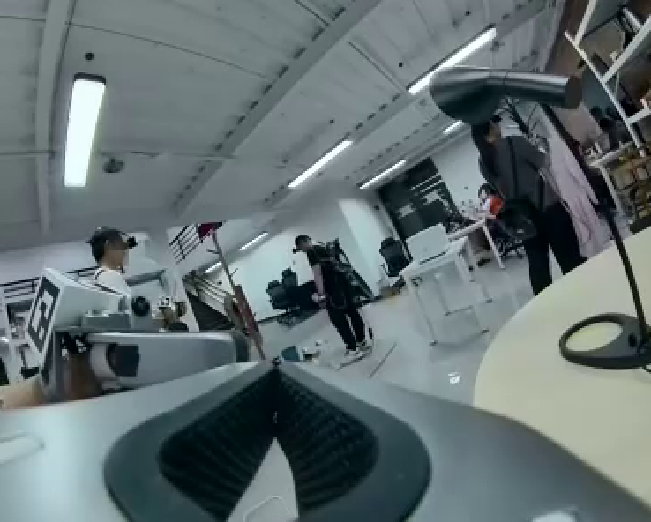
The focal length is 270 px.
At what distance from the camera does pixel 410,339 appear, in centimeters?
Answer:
It's 295.3 centimeters away.
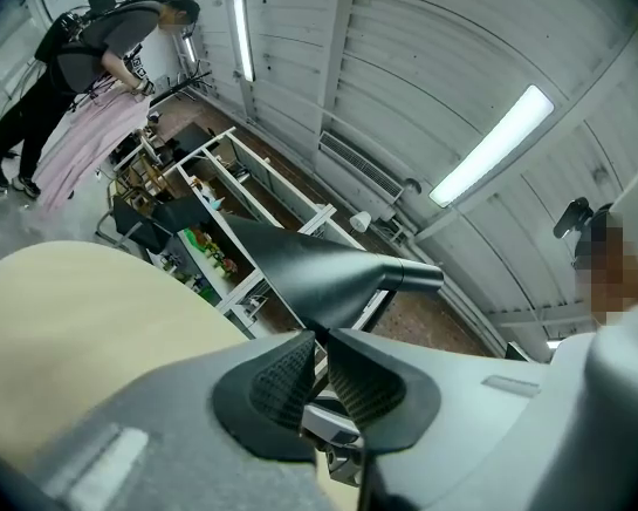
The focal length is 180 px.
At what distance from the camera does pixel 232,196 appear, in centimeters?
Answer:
It's 242.4 centimeters away.
